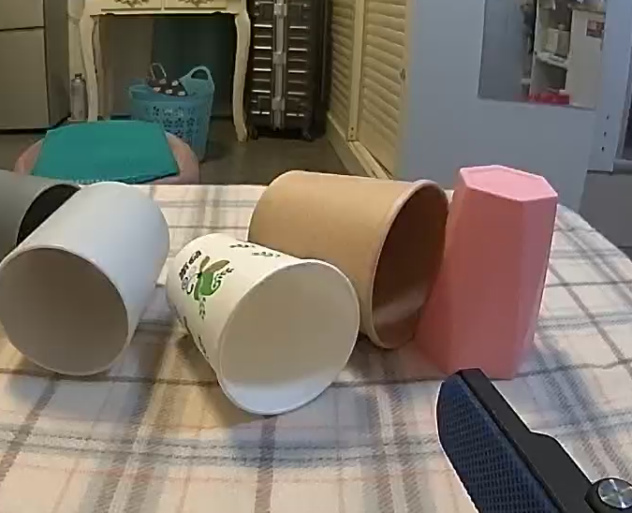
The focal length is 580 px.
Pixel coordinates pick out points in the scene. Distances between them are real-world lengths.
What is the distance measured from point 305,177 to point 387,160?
1.408m

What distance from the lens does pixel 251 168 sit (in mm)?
2183

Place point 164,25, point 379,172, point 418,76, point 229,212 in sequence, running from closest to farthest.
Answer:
point 229,212 < point 418,76 < point 379,172 < point 164,25

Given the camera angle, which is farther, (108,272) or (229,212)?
(229,212)

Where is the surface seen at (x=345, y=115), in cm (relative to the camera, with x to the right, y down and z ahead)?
(12.7, -56.9, 231.1)

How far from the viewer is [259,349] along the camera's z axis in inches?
9.40

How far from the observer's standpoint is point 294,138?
261.4 cm

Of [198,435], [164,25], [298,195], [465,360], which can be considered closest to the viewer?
[198,435]

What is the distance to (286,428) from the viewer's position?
9.60 inches

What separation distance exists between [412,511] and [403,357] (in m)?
0.104

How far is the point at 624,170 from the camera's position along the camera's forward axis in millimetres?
1614

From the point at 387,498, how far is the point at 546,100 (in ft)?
5.001

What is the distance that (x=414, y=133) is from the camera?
146.4 centimetres

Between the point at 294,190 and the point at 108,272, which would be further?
the point at 294,190

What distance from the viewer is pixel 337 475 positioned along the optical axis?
0.724 ft

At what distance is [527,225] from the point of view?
0.836ft

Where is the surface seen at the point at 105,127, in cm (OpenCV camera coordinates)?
(-32.4, -19.9, 83.5)

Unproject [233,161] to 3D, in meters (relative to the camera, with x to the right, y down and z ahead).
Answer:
(-0.324, -0.376, 2.249)

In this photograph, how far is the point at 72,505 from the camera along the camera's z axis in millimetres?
188

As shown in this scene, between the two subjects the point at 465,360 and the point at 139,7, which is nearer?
the point at 465,360

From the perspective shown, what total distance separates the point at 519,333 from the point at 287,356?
0.385 ft

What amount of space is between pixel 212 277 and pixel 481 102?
4.451ft

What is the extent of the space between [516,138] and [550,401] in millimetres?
1366
